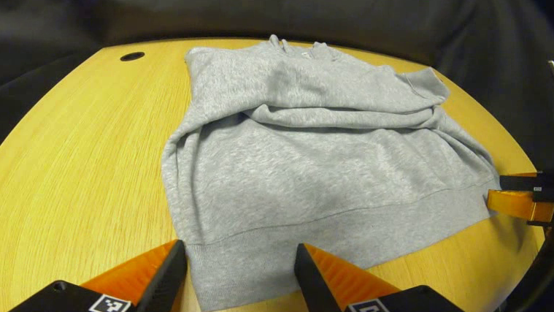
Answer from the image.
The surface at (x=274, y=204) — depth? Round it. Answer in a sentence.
The surface at (x=274, y=204) has a depth from the camera of 16cm.

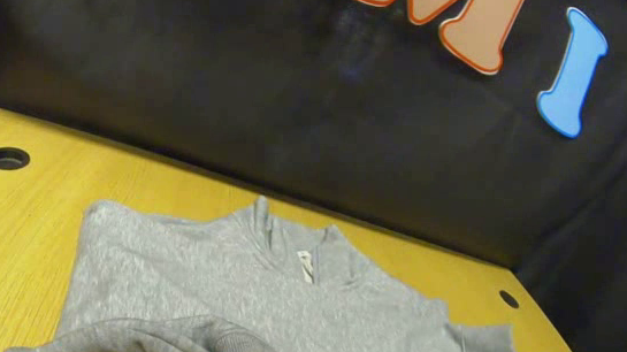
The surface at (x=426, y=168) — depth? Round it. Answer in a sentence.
The surface at (x=426, y=168) has a depth from the camera of 54cm.

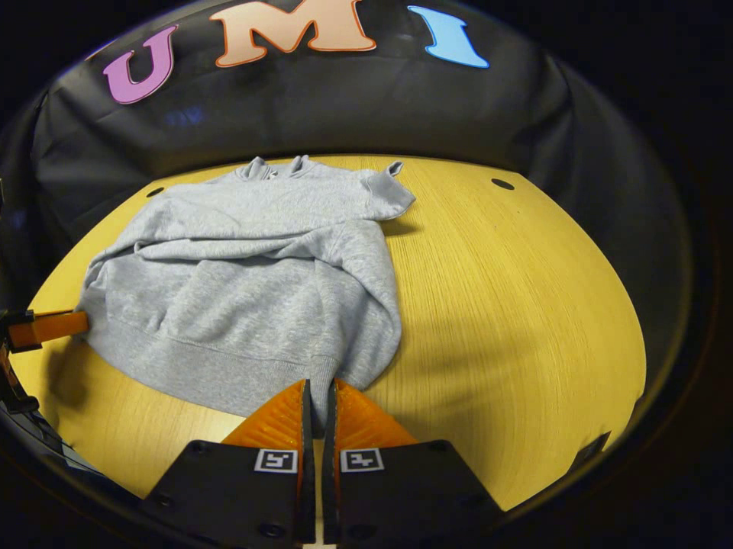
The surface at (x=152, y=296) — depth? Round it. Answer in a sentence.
The surface at (x=152, y=296) has a depth from the camera of 17cm.

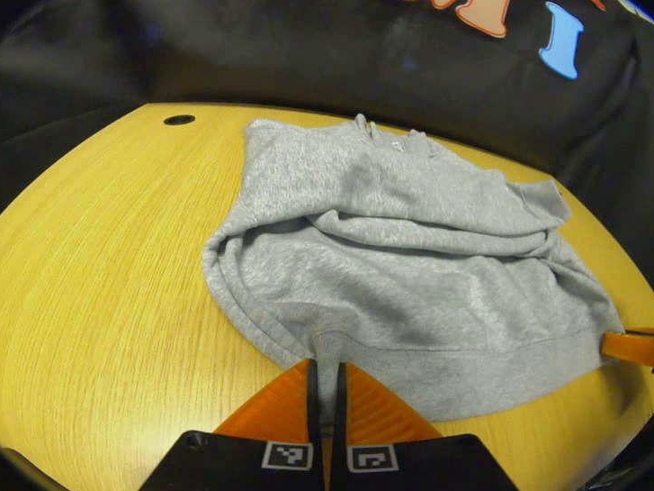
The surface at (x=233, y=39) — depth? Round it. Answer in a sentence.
The surface at (x=233, y=39) has a depth from the camera of 36cm.

